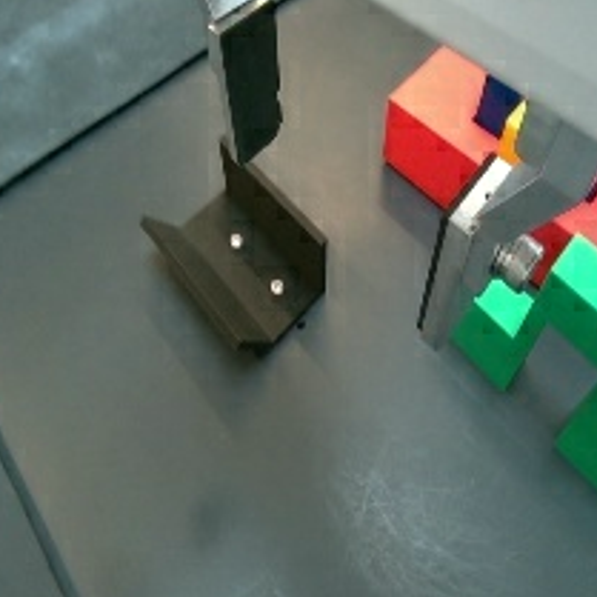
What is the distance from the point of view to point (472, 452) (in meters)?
0.297

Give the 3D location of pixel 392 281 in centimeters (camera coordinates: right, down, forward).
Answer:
(7.7, -1.0, 36.1)

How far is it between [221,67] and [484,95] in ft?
0.881

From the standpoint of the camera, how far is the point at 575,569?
0.262 meters

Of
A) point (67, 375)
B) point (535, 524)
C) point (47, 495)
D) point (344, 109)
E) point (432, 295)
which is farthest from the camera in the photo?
point (344, 109)

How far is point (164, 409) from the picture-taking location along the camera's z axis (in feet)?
1.049

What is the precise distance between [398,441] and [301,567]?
0.090m

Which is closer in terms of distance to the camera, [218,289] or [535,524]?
[535,524]

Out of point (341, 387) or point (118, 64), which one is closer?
point (341, 387)

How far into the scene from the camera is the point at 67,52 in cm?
45.1

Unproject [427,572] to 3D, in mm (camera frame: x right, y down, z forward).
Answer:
(79, 126, 266)

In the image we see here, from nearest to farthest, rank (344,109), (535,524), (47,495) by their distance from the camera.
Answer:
(535,524) < (47,495) < (344,109)

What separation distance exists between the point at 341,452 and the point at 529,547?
0.126m

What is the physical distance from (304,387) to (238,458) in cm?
6.0

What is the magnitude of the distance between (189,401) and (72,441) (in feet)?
0.269

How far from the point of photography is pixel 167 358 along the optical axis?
338 mm

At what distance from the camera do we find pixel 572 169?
8.5 centimetres

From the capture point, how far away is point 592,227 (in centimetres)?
30.9

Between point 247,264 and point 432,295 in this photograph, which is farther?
point 247,264

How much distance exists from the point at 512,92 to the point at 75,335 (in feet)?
1.192

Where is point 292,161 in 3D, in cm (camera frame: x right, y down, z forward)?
(-0.5, -9.8, 42.6)

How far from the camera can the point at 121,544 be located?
0.281 meters

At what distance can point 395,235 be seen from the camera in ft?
1.255
